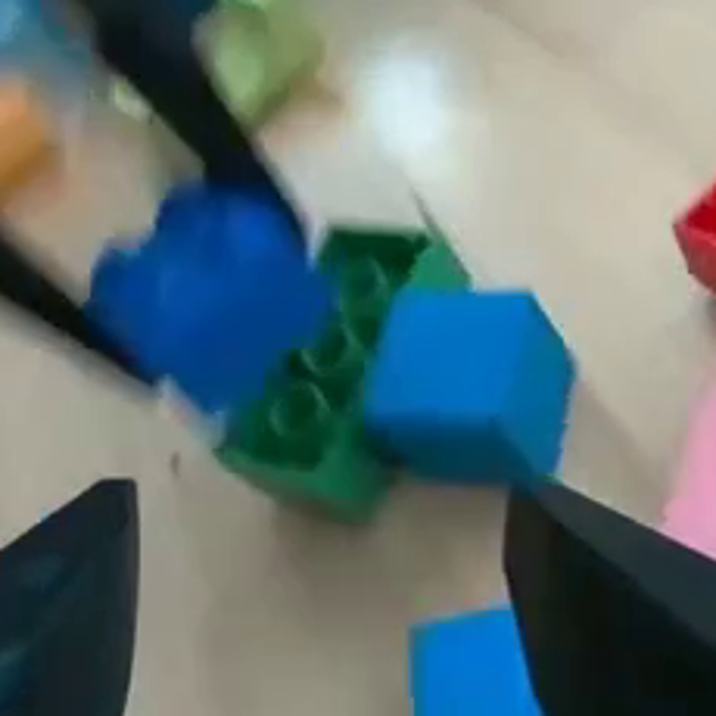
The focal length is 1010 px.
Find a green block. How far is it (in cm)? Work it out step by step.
Pixel: (328, 387)
Opposite edges: (287, 499), (422, 228)
Size in pixels = √((422 − 287)² + (499 − 228)²) = 303 px
True size ≈ 6.7 cm
Depth = focal length × true size ÷ size in pixels = 1010 × 6.7 ÷ 303 = 22.3 cm
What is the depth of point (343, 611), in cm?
21.2
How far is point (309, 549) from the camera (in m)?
0.23
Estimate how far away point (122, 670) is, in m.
0.10
